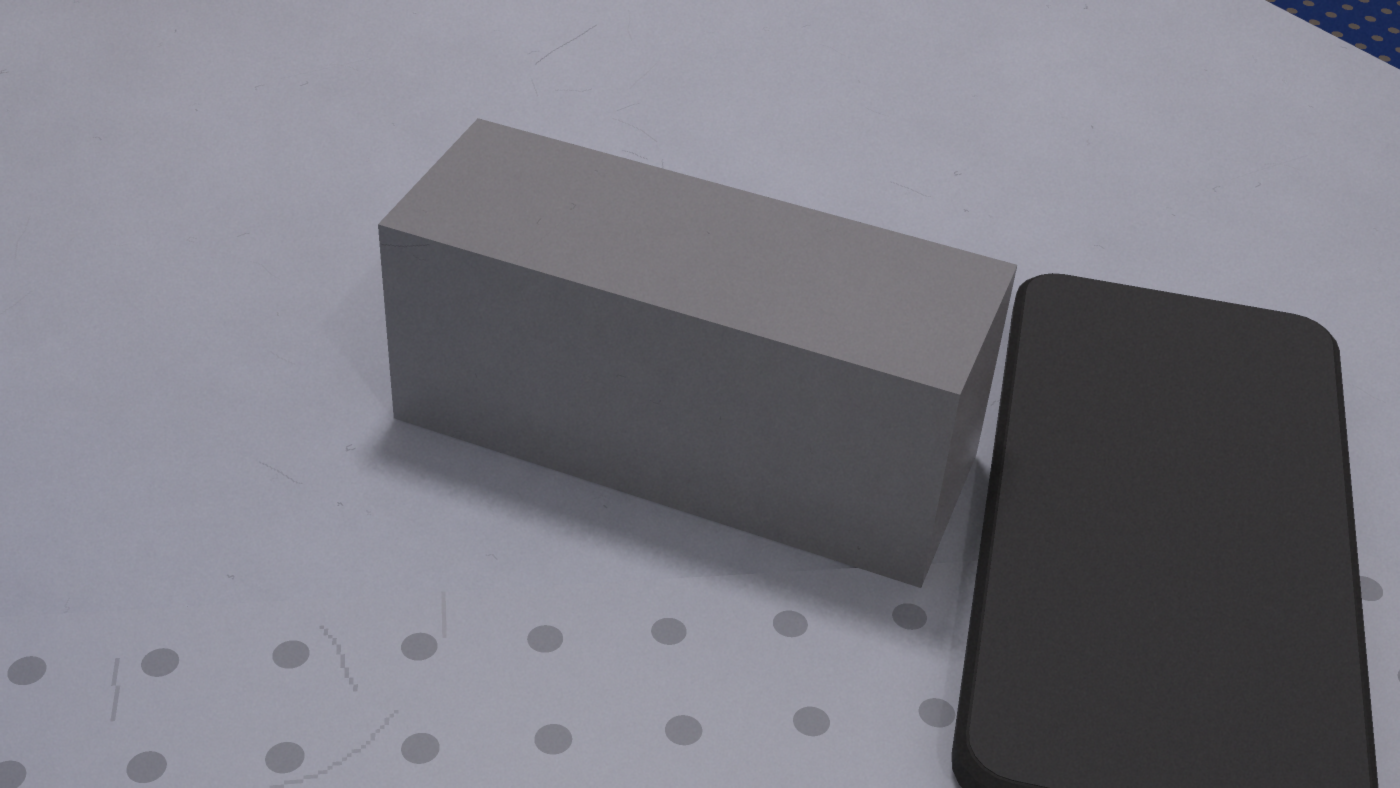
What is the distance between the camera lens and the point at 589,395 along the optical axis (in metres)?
0.334

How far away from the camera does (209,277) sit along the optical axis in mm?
392

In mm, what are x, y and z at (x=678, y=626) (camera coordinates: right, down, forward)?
(-4, 42, 322)

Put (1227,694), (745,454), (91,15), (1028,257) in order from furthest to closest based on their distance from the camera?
1. (91,15)
2. (1028,257)
3. (745,454)
4. (1227,694)

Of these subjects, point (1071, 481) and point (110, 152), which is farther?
point (110, 152)

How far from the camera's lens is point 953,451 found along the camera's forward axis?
31.6 cm

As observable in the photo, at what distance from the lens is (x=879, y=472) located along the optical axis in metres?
0.318

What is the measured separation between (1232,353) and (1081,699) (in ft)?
0.351

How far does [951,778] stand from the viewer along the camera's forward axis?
0.983 feet

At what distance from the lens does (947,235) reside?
419 millimetres

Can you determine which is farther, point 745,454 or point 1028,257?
point 1028,257

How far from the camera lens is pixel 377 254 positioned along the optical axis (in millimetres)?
401

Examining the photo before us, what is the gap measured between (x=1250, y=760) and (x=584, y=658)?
11.5 cm

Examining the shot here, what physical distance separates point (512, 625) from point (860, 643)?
0.208 ft

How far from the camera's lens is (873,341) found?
310 mm

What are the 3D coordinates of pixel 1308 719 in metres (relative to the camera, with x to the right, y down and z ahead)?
(0.104, 0.056, 0.303)

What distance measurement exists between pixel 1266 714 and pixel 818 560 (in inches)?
3.35

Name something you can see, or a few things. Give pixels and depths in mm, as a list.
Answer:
- block [693, 344]: 316 mm
